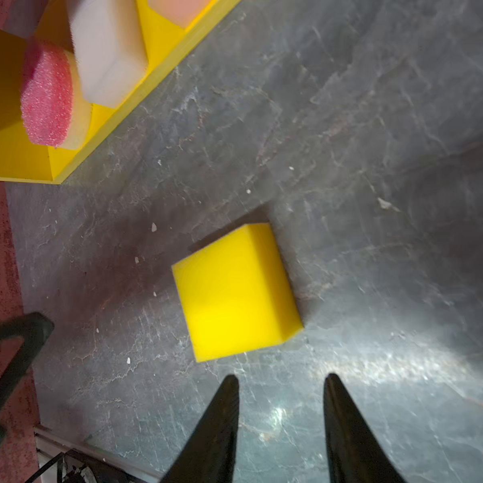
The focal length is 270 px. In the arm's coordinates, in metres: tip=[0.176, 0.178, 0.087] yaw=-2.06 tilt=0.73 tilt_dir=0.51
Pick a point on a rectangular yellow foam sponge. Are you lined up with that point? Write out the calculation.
Rectangular yellow foam sponge: at (238, 300)
Where the gripper would land if lowered vertically: (356, 316)
Error right in the picture ≈ -0.069 m
Error up in the picture ≈ 0.003 m
Picture right, in the arm's axes = (cos(yaw), sin(yaw)) = (cos(-2.06), sin(-2.06)) = (-0.470, -0.883)
Picture up, in the arm's axes = (-sin(yaw), cos(yaw)) = (0.883, -0.470)
Move = error right * picture right + error up * picture up = -0.069 * (-0.470, -0.883) + 0.003 * (0.883, -0.470) = (0.035, 0.060) m
Goal = tip + move = (0.176, 0.178) + (0.035, 0.060) = (0.211, 0.238) m
Length of the move = sqrt(0.035^2 + 0.060^2) = 0.069 m
Lined up (within 0.02 m)? 0.069 >= 0.02, so no
